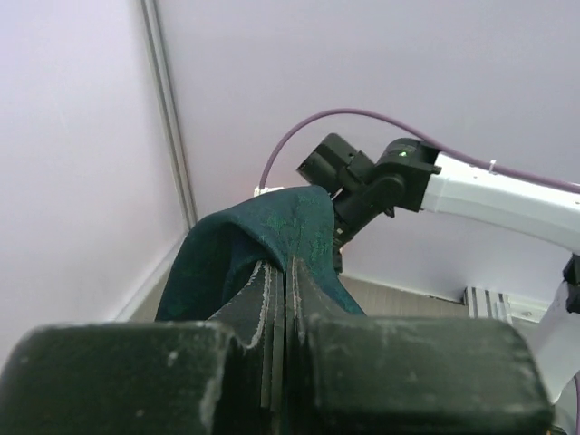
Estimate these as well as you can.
Q: More than 100 cm between the camera and point (x=35, y=53)? (Y/N)
A: N
Q: What's the distance to point (x=137, y=24) from the camera position in centimetres? Leave out the unit.
A: 65.7
Q: How much is the distance from point (x=137, y=24) to point (x=545, y=24) in centimetres? Leave out the unit.
A: 67.3
Q: How far off is point (x=58, y=96) from whoever took this picture in centimetres? Leave out the unit.
A: 53.7
Q: is point (x=545, y=24) nearer to camera compared to point (x=440, y=268)
(Y/N)
A: Y
Q: Work out how far point (x=428, y=68) is from the camera's viewpoint. (in centimetres) Leave out the unit.
A: 58.6
Q: Could you estimate how far point (x=174, y=177) is from the camera in centimetres? Leave out the unit.
A: 88.3
